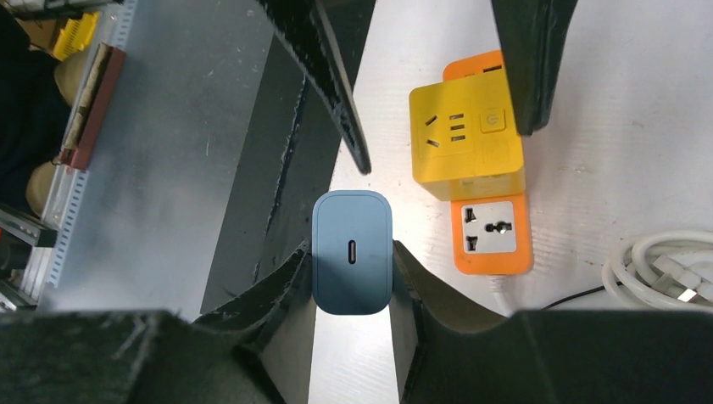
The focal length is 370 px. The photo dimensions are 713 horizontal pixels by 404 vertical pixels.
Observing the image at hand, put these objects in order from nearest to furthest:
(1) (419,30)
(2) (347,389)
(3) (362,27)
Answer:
(2) (347,389), (1) (419,30), (3) (362,27)

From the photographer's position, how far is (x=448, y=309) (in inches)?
3.10

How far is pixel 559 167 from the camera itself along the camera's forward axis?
0.838ft

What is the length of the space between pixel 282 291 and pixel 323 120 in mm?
291

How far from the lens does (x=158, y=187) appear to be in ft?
1.565

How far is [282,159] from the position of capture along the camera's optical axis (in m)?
0.378

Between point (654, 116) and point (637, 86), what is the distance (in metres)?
0.023

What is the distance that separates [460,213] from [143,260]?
0.414 m

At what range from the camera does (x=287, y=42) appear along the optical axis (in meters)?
0.122

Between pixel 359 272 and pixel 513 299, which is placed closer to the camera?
pixel 359 272

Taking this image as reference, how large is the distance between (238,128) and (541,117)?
35.1 cm

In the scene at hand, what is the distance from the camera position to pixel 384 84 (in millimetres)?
336

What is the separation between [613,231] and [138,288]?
1.671ft

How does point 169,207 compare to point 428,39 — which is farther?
point 169,207

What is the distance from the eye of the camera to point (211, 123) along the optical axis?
446 mm

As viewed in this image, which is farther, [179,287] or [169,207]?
[169,207]

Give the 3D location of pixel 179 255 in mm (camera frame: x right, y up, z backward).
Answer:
(-211, -64, -435)

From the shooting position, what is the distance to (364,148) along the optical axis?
0.150m

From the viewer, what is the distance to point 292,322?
0.275ft

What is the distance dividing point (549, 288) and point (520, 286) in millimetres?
19

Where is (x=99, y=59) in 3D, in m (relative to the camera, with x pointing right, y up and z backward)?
(-0.379, 0.209, -0.537)

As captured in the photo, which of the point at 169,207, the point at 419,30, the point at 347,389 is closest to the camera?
the point at 347,389

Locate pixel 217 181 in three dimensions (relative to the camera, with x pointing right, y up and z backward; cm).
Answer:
(-16.1, 2.4, -42.3)
